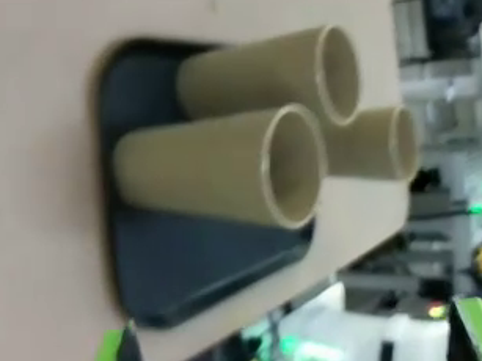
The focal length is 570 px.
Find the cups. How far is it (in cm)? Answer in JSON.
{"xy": [228, 168], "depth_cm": 38.1}
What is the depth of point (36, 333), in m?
0.385
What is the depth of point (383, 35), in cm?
103.8
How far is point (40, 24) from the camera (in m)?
0.413
